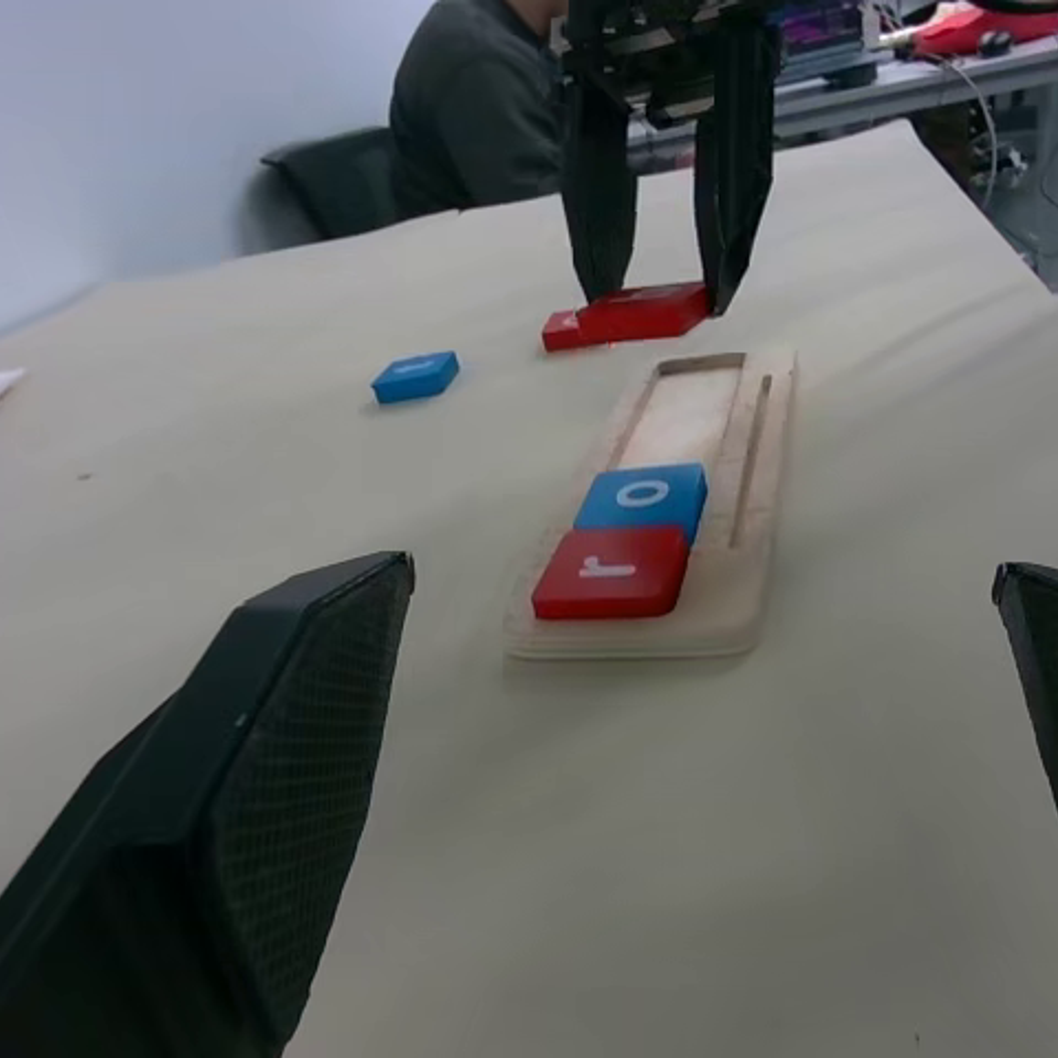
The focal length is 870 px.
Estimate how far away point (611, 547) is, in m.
0.212
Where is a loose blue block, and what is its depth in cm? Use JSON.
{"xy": [413, 375], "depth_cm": 37.1}
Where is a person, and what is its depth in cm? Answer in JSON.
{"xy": [481, 100], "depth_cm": 99.3}
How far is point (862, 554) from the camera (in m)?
0.214
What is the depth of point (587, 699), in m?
0.188
